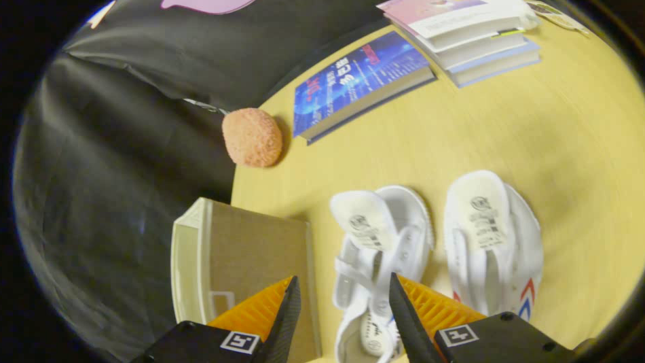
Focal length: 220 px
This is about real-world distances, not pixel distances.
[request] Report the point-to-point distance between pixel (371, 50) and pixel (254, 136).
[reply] about 29.4 cm
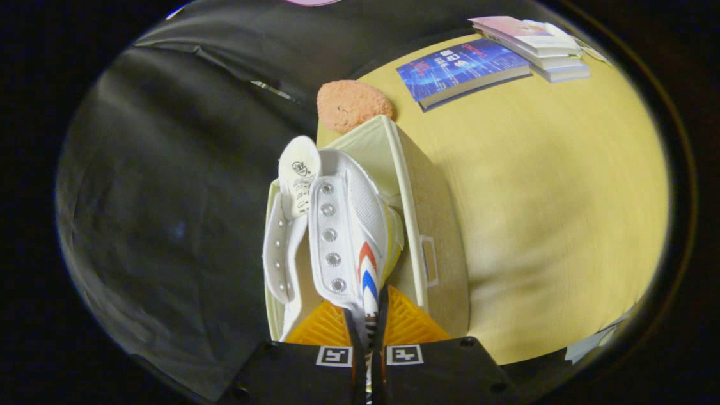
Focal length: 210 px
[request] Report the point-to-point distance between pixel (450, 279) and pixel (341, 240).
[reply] about 11.8 cm
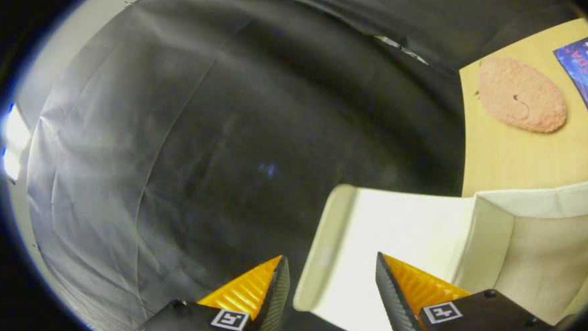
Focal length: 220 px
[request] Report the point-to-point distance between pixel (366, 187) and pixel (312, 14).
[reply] about 57.1 cm
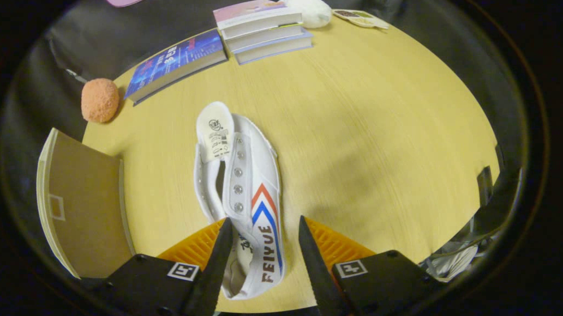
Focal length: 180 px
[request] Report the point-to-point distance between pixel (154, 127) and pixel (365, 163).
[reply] about 35.7 cm
